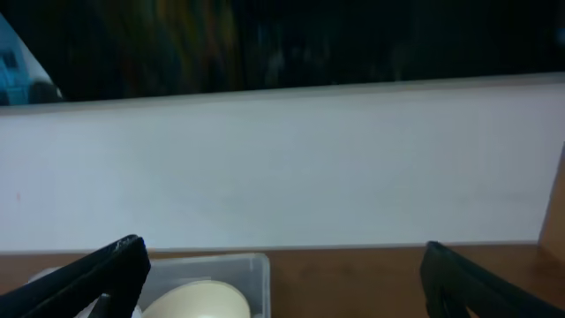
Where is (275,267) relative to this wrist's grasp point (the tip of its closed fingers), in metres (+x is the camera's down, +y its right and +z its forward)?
(0.218, -0.009, 0.566)

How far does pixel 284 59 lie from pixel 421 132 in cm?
31.8

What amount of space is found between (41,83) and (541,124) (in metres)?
1.059

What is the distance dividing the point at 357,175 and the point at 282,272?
274mm

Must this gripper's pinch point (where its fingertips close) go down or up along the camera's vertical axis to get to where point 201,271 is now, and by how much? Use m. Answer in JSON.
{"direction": "down", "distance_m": 0.154}

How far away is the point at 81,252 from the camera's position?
0.751 metres

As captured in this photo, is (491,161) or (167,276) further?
(491,161)

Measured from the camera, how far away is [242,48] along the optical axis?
563mm

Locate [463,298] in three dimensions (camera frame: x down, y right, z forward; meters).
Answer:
(0.036, 0.047, 0.073)

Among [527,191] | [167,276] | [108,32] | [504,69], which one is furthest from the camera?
[527,191]

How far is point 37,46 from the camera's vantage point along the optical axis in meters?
0.595

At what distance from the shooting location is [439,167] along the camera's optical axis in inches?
24.27

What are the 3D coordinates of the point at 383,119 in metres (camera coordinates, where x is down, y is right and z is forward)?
(-0.078, 0.213, 0.587)

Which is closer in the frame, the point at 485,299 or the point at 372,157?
the point at 485,299

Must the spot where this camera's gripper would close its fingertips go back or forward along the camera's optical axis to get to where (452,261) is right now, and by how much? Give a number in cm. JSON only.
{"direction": "back", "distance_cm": 1.8}

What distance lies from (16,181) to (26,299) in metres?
0.880

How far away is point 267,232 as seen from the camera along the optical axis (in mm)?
688

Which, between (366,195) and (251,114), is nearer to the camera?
(251,114)

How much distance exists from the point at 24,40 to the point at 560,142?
1.129 meters

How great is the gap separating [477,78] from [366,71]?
0.700 feet

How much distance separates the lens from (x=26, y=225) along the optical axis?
74.4 centimetres

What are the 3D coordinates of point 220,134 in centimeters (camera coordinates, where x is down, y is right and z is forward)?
(-5.0, -12.9, 61.9)

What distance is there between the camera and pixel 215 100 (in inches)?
23.48

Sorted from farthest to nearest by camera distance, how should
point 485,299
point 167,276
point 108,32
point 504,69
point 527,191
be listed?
point 527,191, point 108,32, point 504,69, point 167,276, point 485,299

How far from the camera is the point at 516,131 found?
0.580 metres

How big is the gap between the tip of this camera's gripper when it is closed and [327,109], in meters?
0.520

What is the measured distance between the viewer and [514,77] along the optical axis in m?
0.546
